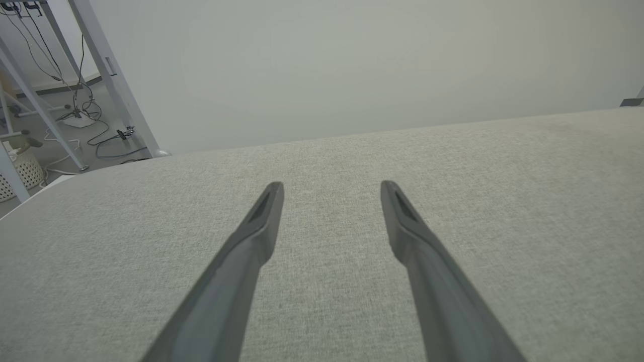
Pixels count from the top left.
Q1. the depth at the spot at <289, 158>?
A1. 0.286 metres

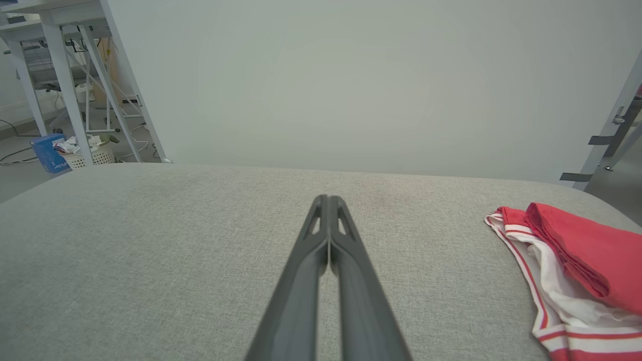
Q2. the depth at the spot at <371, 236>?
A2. 0.291 metres

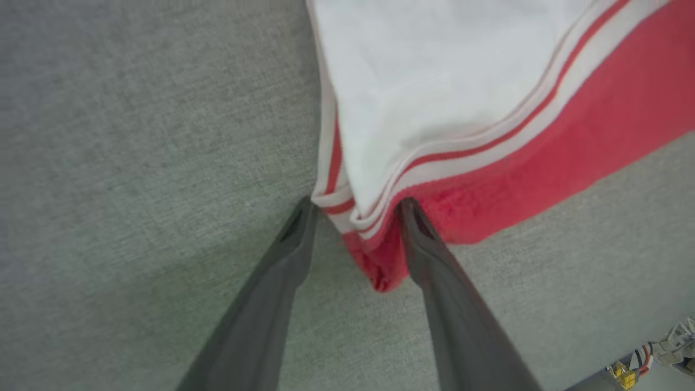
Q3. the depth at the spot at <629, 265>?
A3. 0.134 metres

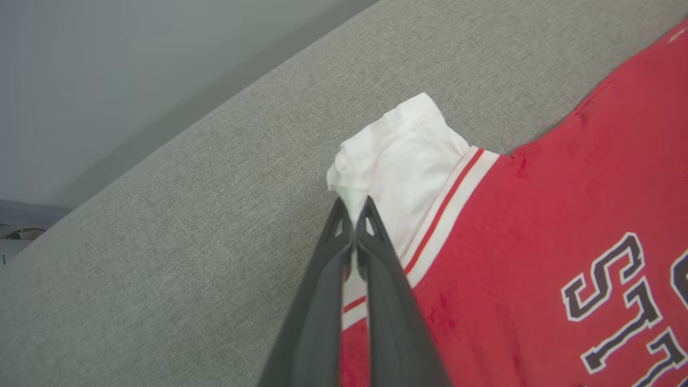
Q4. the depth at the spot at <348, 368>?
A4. 0.146 metres

